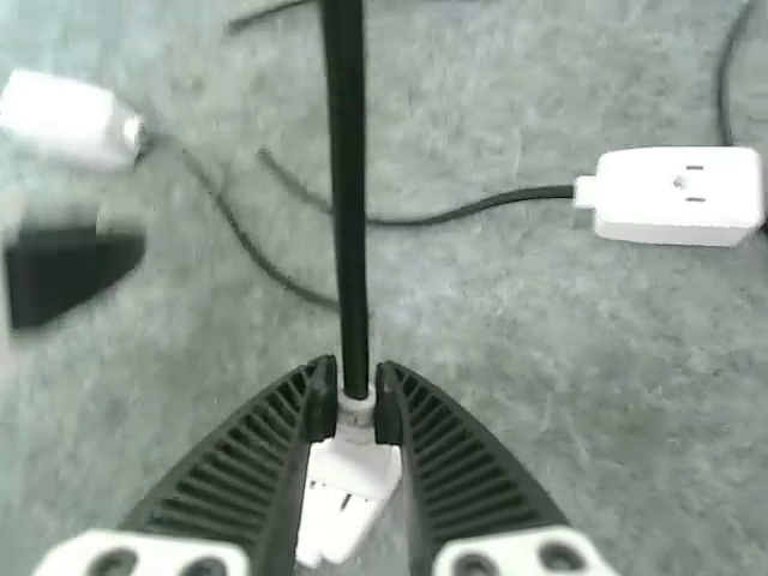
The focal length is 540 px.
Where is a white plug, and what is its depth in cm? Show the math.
Position in the image: (689, 197)
Opposite edges: (669, 148), (669, 244)
Size in the image = 244 − 148 = 96 px
Physical size ≈ 3.3 cm
Depth = focal length × physical size / size in the image = 540 × 3.3 / 96 = 18.6 cm
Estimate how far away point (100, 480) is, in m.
0.199
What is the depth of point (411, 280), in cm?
20.7
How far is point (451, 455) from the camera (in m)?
0.097
